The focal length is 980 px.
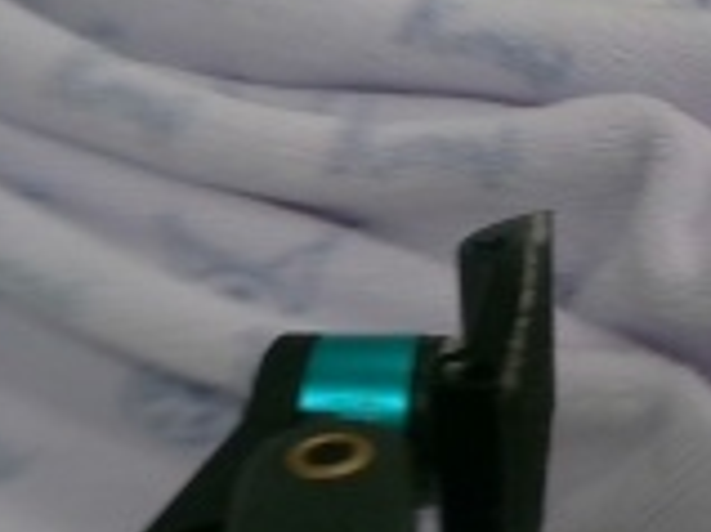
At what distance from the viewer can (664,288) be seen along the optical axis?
123mm

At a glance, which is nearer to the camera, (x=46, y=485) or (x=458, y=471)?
(x=458, y=471)

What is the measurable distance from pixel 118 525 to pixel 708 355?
0.086m

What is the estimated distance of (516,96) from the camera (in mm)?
156

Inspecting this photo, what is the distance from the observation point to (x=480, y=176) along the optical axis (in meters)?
0.142

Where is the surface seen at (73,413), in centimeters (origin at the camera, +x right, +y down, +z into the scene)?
(-4.1, 2.2, 16.0)

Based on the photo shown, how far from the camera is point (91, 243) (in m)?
0.163

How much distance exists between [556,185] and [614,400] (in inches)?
1.37

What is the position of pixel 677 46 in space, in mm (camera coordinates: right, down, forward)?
(50, -35, 147)

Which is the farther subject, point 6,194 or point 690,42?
point 6,194

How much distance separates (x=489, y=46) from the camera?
0.514 ft

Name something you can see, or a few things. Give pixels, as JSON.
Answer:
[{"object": "towel", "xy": [91, 105]}]

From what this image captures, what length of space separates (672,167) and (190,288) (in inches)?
2.86

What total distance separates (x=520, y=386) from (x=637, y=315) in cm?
5.9

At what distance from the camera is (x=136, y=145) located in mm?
167

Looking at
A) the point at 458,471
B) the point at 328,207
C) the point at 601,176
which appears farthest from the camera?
the point at 328,207

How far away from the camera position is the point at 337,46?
165mm

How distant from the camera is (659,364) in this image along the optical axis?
12.1 cm
